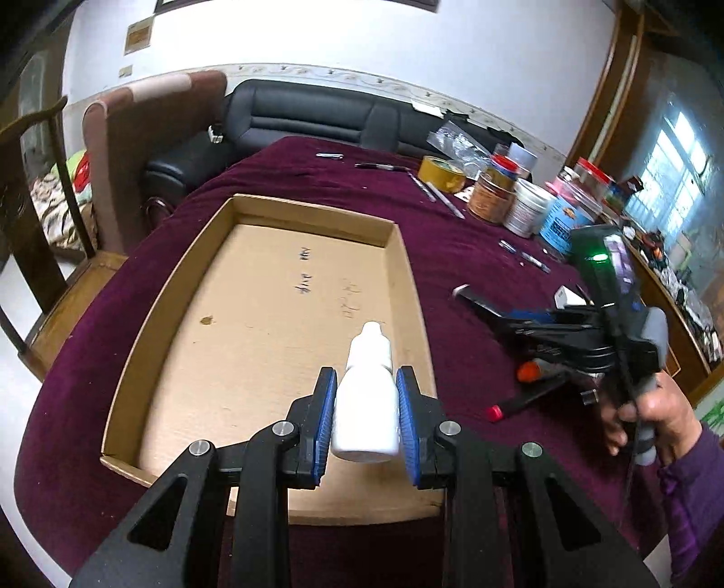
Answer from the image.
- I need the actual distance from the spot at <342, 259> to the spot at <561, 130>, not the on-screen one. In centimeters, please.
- Approximately 202 cm.
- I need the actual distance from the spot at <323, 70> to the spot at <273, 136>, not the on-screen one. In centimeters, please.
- Approximately 54 cm.
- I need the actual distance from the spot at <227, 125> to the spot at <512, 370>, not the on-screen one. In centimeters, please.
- Approximately 165 cm.
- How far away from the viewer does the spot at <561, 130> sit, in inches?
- 49 in from the camera.
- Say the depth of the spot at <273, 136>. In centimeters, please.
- 120 cm from the camera.
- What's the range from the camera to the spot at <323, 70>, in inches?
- Close to 46 in.
